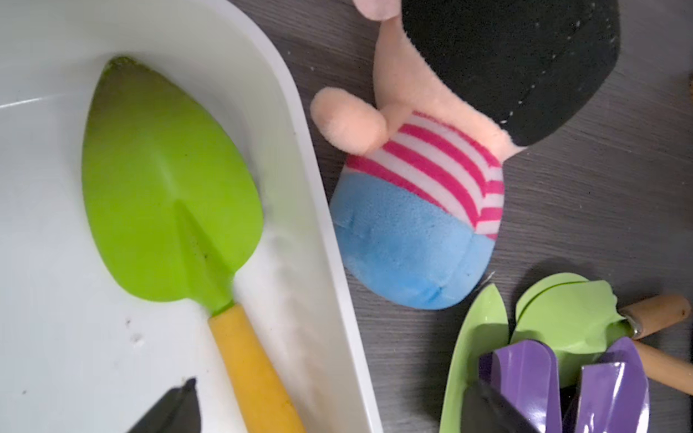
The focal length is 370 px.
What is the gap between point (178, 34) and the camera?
12.5cm

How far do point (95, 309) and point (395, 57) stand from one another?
168mm

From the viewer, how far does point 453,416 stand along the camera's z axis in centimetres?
22.9

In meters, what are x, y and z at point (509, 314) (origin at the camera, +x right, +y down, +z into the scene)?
(0.112, 0.063, 0.270)

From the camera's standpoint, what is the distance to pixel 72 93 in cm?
15.1

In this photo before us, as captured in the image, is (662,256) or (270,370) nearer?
(270,370)

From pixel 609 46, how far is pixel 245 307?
188mm

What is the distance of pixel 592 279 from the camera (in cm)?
31.2

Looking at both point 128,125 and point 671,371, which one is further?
point 671,371

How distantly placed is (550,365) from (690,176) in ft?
0.864

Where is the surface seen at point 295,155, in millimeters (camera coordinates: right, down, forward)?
(-18, -21, 130)

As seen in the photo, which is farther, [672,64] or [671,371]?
[672,64]

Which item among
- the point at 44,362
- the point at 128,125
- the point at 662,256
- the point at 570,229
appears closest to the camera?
the point at 128,125

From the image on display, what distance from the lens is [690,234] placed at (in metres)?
0.377

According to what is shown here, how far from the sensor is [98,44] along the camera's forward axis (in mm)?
128

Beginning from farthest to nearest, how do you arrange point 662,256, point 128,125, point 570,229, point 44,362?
point 662,256 > point 570,229 > point 44,362 > point 128,125

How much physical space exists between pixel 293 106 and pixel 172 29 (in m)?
0.049

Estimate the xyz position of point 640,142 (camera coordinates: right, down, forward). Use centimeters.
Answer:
(25.5, -6.1, 34.0)

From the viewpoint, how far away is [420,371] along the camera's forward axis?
0.236 metres

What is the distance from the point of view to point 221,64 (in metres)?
0.135

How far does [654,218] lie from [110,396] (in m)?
0.428

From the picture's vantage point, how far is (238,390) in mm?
162

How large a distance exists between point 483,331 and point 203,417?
17.1cm
